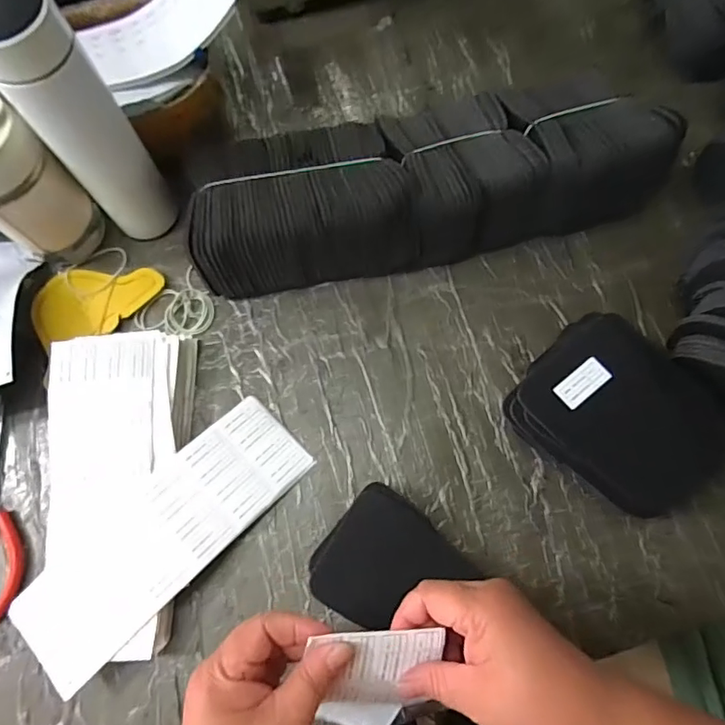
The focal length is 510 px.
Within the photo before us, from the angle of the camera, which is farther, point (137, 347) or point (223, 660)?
point (137, 347)

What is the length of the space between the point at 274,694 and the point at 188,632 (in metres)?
0.178

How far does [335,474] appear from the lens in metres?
0.450

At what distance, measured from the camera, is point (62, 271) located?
0.503 m

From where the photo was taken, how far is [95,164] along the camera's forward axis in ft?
1.390

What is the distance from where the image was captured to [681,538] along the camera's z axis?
0.420 m

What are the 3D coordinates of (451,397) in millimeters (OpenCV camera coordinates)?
(82, 33, 466)

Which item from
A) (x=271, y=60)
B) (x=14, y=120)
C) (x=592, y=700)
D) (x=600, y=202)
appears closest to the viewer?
(x=592, y=700)

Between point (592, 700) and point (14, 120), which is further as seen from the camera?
point (14, 120)

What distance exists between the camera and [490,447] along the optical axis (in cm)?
45.1

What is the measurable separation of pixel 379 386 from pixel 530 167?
22.8cm

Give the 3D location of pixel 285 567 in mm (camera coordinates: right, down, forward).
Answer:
(-66, 174, 428)

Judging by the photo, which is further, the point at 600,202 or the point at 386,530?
the point at 600,202

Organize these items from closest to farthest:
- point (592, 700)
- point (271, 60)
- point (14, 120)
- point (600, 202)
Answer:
point (592, 700) → point (14, 120) → point (600, 202) → point (271, 60)

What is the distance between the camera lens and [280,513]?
1.447 feet

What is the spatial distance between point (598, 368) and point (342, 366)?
21.9 centimetres

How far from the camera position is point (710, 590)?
40.5cm

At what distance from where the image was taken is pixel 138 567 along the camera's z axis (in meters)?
0.402

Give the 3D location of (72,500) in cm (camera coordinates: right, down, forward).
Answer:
(-24.0, 11.4, 41.8)

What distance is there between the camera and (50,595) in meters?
0.401

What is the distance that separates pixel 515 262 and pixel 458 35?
0.285 metres

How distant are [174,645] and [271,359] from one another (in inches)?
9.97

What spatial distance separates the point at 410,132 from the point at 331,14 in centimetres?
25.8
